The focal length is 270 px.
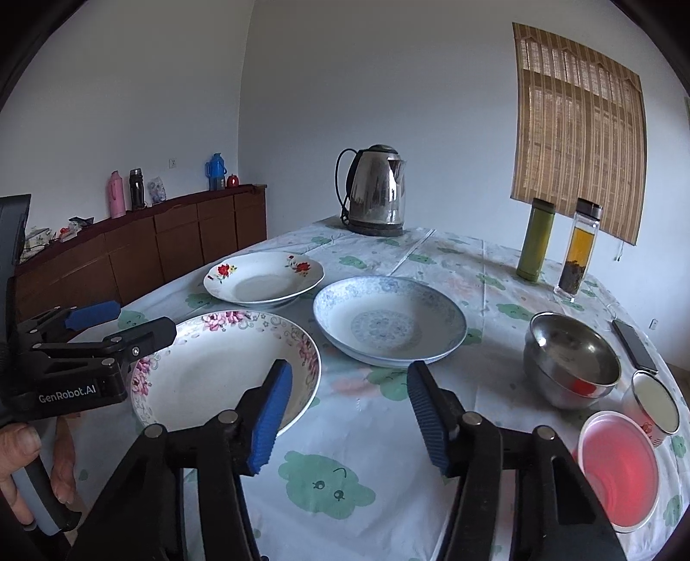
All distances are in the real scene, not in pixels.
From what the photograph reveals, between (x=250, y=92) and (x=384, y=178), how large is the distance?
8.144 feet

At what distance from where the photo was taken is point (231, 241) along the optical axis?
2.182 m

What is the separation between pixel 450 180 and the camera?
5.386 ft

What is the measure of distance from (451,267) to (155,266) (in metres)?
1.912

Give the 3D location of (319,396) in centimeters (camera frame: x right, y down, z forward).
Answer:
(-2.4, 8.6, 21.7)

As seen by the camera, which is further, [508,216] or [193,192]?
[193,192]

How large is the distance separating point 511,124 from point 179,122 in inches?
104.89

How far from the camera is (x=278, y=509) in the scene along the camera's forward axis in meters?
0.124

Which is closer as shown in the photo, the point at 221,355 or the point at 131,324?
the point at 221,355

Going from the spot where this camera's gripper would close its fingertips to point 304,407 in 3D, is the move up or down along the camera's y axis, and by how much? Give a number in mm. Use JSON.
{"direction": "down", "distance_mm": 40}

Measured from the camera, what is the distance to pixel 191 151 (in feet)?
6.126

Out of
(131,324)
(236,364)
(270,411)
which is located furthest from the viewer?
(131,324)

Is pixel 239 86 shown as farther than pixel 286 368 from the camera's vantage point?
Yes

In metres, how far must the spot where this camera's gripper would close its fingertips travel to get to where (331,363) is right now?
0.132

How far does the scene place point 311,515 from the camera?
0.406 ft

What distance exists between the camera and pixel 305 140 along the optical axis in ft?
6.511

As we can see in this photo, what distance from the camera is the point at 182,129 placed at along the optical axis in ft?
5.510

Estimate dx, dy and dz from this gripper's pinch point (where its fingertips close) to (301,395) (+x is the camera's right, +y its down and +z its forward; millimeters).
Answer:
(-38, 41, 70)

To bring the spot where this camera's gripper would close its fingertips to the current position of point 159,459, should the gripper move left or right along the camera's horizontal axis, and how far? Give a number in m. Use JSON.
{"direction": "left", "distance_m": 0.056}

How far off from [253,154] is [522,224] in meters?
2.483

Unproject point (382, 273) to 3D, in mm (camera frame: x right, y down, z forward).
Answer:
(61, -40, 456)

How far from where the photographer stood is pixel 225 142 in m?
2.158

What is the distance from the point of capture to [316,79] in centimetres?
167.8

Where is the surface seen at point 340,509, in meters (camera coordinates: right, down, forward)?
(-0.005, 0.135, 0.129)

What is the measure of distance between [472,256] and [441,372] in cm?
43.6

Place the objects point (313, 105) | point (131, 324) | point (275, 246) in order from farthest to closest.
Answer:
point (313, 105) → point (275, 246) → point (131, 324)

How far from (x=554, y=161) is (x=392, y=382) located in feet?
6.548
